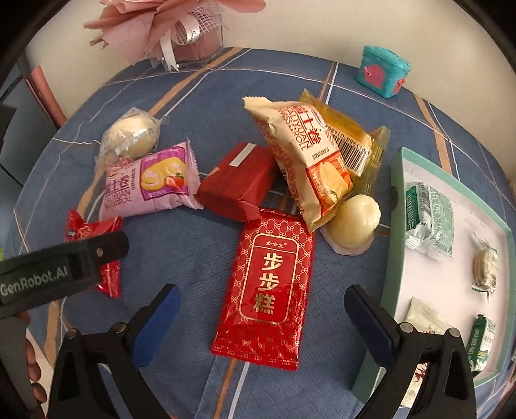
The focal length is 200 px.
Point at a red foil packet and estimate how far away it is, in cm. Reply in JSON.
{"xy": [262, 317], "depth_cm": 11.8}
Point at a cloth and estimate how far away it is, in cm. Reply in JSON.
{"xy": [187, 248], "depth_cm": 14.5}
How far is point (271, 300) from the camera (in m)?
0.122
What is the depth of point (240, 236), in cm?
14.2
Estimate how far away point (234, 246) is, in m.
0.145
